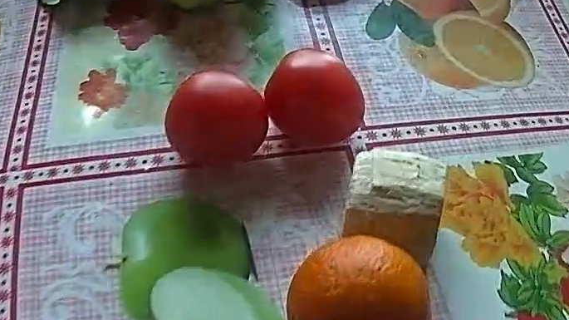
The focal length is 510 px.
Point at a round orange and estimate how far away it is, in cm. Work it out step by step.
Position in the image: (359, 310)
Endpoints: (286, 305), (428, 305)
Size in pixels = 428 - 286 = 142 px
Actual size: about 3.4 cm
Distance from the camera = focal length * actual size / size in pixels = 510 * 3.4 / 142 = 12.2 cm
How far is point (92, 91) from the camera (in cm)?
17.8
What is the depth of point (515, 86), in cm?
21.0
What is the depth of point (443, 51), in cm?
21.4
